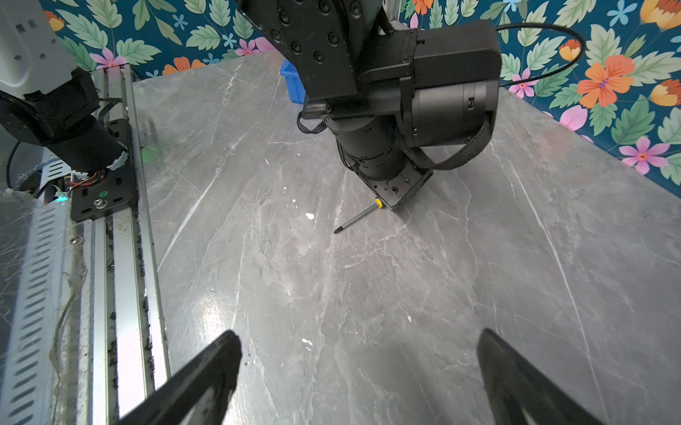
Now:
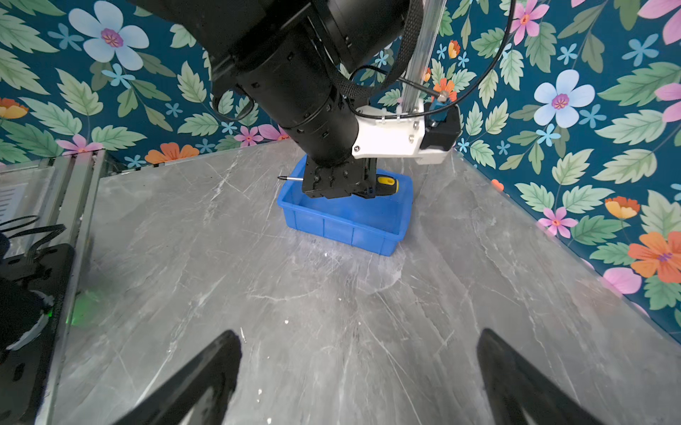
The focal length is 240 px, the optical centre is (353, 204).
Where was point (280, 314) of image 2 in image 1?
[294, 151]
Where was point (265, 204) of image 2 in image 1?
[270, 90]
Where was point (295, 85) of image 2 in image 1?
moved
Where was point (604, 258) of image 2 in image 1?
[560, 103]
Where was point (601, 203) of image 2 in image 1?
[556, 52]
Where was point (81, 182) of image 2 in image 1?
[118, 85]
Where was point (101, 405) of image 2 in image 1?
[178, 198]
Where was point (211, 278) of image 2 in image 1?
[237, 135]
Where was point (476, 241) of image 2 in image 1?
hidden
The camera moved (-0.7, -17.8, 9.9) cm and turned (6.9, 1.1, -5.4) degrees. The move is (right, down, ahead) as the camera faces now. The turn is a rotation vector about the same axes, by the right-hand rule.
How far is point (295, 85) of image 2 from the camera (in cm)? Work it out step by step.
Same point in image 1: it moved, so can't triangulate
Depth ≈ 15.2 cm
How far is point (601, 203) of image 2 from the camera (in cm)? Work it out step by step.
Same point in image 1: (556, 52)
Lens distortion: small, but non-square pixels can throw off triangulation
Depth ≈ 38.9 cm
